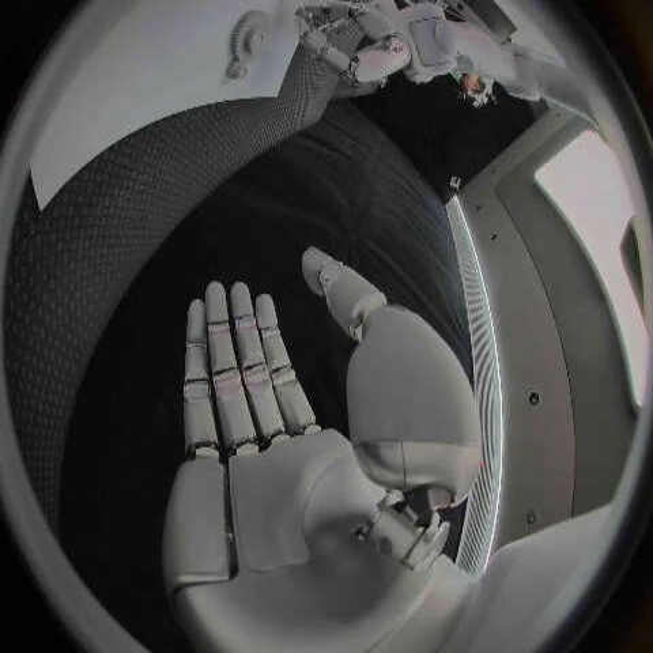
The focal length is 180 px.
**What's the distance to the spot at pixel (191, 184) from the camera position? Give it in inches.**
7.5 in

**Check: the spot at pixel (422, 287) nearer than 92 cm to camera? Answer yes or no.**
No

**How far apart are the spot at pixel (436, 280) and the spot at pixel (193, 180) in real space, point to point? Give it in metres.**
1.726 m

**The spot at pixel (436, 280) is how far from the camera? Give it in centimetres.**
142.8 cm

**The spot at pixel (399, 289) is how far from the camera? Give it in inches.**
43.2 in

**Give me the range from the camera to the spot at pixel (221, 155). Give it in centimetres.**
21.5 cm

